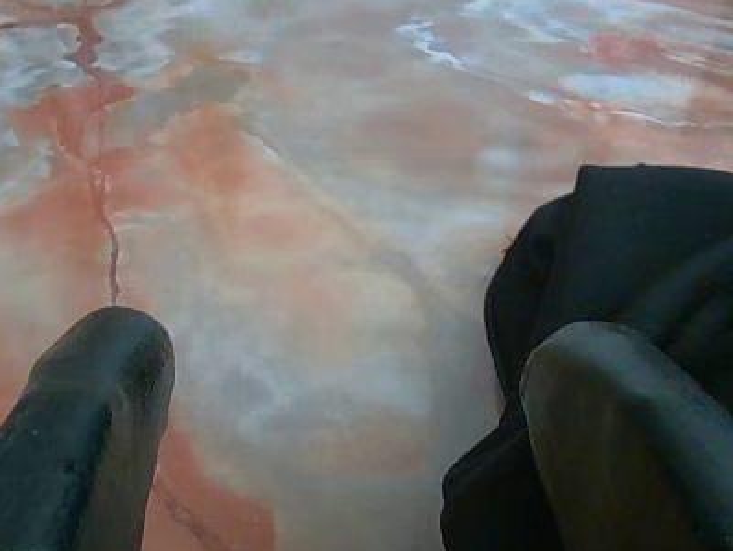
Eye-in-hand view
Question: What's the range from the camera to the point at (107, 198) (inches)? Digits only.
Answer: 9.3

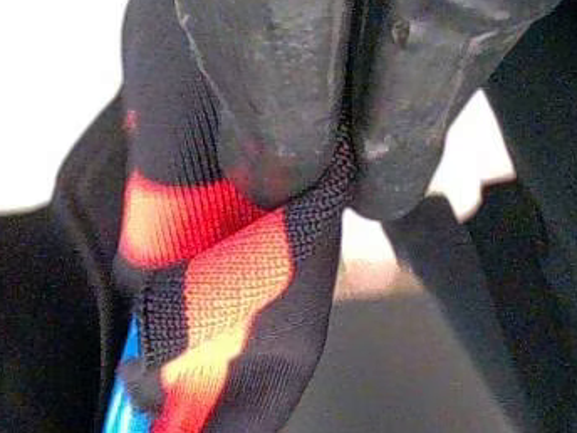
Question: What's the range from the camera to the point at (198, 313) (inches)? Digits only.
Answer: 3.3

